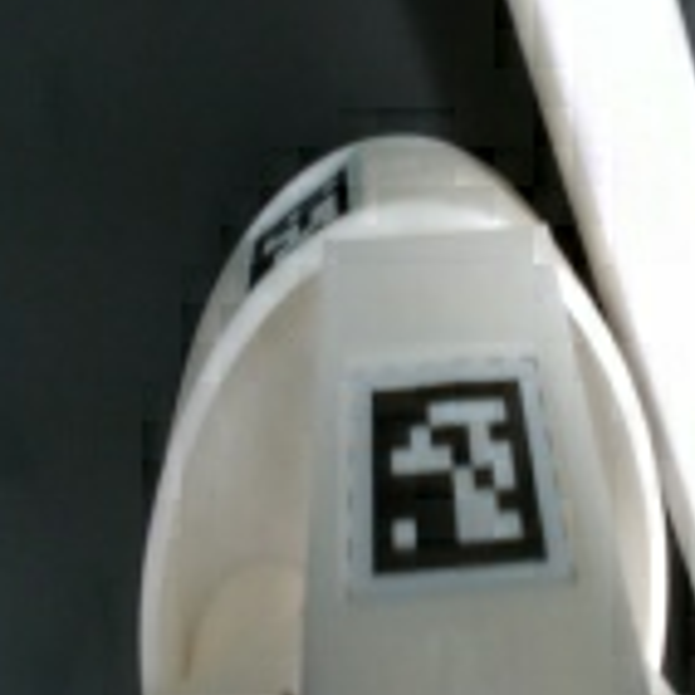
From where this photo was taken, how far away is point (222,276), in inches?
Maybe 6.4 inches.
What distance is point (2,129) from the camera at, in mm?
The camera is 158 millimeters from point (2,129).
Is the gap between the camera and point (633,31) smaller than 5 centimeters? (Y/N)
N
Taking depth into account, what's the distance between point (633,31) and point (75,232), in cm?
About 11.0 centimeters, straight-line.
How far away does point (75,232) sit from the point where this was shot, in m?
I'd say 0.162 meters.
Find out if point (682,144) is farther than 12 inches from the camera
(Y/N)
N
